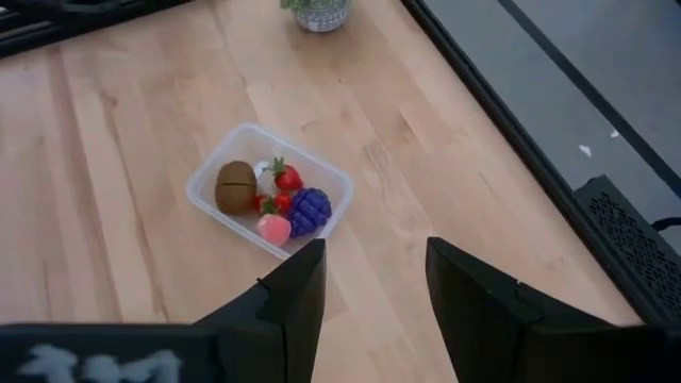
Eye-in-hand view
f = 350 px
1. Is the gripper to the left of the brown round fruit at (235, 185) in the image? Yes or no?
No
2. In gripper-forward terms, how far away is the brown round fruit at (235, 185) from the tips? Tell me briefly.
About 27.9 centimetres.
